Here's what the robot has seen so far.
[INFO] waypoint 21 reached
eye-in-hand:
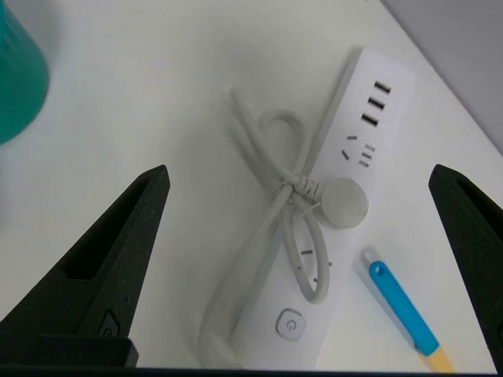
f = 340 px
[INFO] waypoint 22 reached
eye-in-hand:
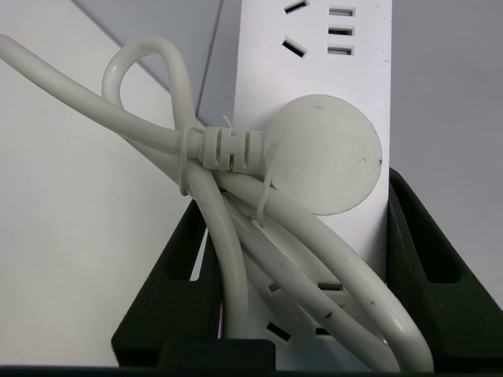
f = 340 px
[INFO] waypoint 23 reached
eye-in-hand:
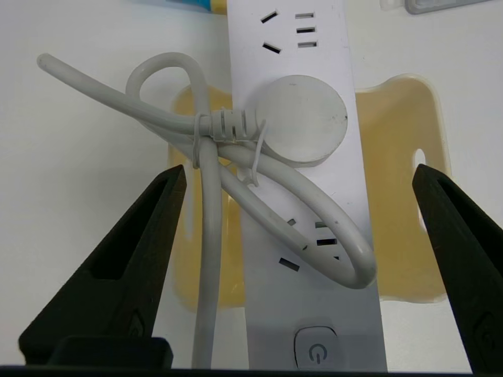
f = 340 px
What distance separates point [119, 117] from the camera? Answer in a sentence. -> The estimated depth of point [119, 117] from the camera is 29.0 cm.
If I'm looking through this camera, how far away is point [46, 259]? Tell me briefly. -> The range from the camera to point [46, 259] is 27.7 cm.
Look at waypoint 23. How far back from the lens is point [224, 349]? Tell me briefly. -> The camera is separated from point [224, 349] by 25.3 cm.
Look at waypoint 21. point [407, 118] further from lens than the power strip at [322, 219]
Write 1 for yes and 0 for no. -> 1
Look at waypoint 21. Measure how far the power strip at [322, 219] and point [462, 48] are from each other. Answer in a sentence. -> The segment joining the power strip at [322, 219] and point [462, 48] has a length of 18.4 cm.
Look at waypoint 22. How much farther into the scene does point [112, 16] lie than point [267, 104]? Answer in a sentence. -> Along the optical axis, point [112, 16] is offset behind point [267, 104] by 33.4 cm.
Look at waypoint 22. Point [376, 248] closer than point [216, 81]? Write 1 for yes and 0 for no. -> 1
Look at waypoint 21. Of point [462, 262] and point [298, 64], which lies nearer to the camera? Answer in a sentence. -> Point [462, 262] and point [298, 64] differ in depth, and the closer of them is point [462, 262].
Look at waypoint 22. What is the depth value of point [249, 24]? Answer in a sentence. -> Seen from the camera, point [249, 24] lies at a depth of 11.4 cm.
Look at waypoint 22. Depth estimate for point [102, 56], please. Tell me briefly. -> The camera depth at point [102, 56] is 46.1 cm.
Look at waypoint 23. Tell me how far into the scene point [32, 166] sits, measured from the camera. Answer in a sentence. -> The distance between the camera and point [32, 166] comes out to 29.1 cm.
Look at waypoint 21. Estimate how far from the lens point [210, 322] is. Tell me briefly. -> Point [210, 322] sits 23.2 cm from the camera.
